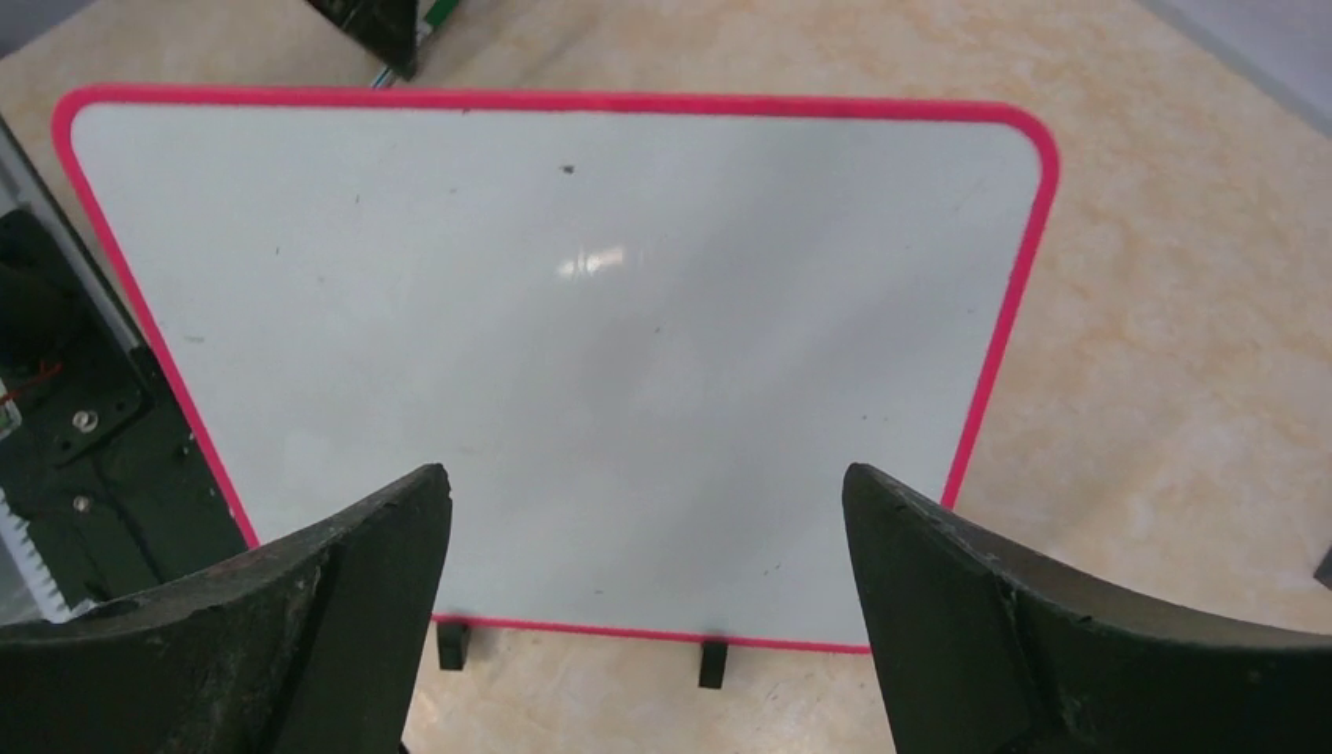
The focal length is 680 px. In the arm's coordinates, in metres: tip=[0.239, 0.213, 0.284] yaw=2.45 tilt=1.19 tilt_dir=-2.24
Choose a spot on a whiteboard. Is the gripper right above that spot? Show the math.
Whiteboard: pixel (550, 360)
Where the gripper would land: (672, 546)
Offset right in the picture ≈ -0.047 m
Offset up in the picture ≈ 0.068 m
Picture right, in the arm's axes = (cos(yaw), sin(yaw)) = (cos(2.45), sin(2.45)) = (-0.770, 0.638)
Picture up, in the arm's axes = (-sin(yaw), cos(yaw)) = (-0.638, -0.770)
Move = offset right × picture right + offset up × picture up = -0.047 × (-0.770, 0.638) + 0.068 × (-0.638, -0.770) = (-0.007, -0.082) m
New position = tip + move = (0.239, 0.213) + (-0.007, -0.082) = (0.232, 0.131) m
Length of the move = √((-0.007)² + (-0.082)²) = 0.082 m
Lined up (within 0.02 m)? 0.082 ≥ 0.02, so no
